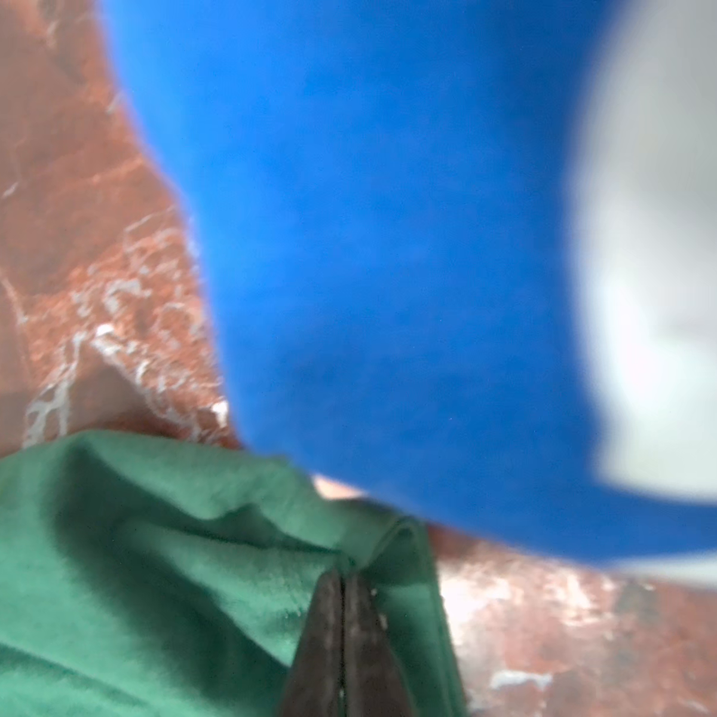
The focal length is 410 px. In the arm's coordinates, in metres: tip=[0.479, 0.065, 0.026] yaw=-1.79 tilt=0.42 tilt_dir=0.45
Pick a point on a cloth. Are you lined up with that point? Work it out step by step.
Cloth: at (55, 598)
Spot straight below the gripper: (342, 567)
Offset right in the image ≈ -0.076 m
Offset up in the image ≈ -0.012 m
Image right, in the arm's axes = (cos(yaw), sin(yaw)) = (cos(-1.79), sin(-1.79)) = (-0.217, -0.976)
Image up, in the arm's axes = (-sin(yaw), cos(yaw)) = (0.976, -0.217)
Move = offset right × image right + offset up × image up = -0.076 × (-0.217, -0.976) + (-0.012) × (0.976, -0.217) = (0.005, 0.077) m
New position = tip + move = (0.479, 0.065) + (0.005, 0.077) = (0.484, 0.142) m
Length of the move = √(0.005² + 0.077²) = 0.077 m
Lined up (within 0.02 m)? 0.077 ≥ 0.02, so no
